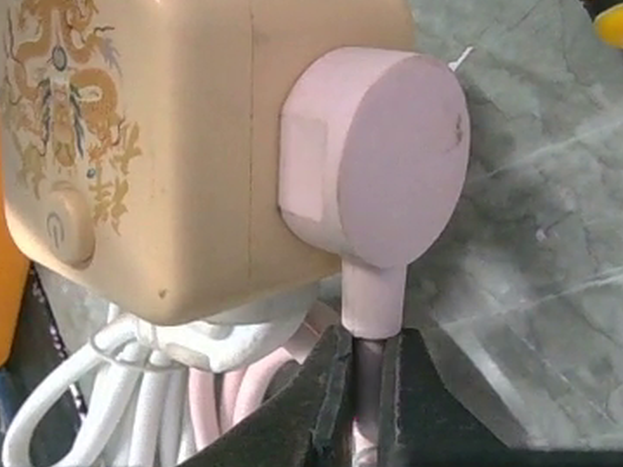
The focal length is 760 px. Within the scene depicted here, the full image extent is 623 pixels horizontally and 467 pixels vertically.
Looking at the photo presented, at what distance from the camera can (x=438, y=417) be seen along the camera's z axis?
95mm

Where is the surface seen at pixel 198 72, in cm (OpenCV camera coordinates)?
(-1.6, -2.3, 11.1)

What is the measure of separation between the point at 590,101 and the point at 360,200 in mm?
55

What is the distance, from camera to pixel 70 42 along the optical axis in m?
0.123

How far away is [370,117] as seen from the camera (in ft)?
0.383

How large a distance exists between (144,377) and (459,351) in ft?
0.329

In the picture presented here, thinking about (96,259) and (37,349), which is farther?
(37,349)

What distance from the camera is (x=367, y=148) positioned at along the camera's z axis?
0.118m

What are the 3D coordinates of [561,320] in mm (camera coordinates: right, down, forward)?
(50, 17, 147)

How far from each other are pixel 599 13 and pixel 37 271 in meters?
0.284

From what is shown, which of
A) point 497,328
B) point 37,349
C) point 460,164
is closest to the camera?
point 460,164

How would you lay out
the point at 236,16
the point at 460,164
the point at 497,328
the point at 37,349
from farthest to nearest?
the point at 37,349
the point at 497,328
the point at 460,164
the point at 236,16

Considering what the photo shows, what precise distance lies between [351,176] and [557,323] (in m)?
0.060

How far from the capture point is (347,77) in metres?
0.118

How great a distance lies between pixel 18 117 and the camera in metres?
0.139

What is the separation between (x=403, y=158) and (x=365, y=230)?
0.014 meters

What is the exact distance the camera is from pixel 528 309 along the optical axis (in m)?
0.153

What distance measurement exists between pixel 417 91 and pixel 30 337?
27.5 cm

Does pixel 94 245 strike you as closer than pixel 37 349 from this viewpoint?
Yes

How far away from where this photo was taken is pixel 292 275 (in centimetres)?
13.1

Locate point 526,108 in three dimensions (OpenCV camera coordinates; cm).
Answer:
(4.5, -2.6, 15.2)

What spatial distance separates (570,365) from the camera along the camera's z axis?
0.145 m

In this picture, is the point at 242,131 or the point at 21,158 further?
the point at 21,158
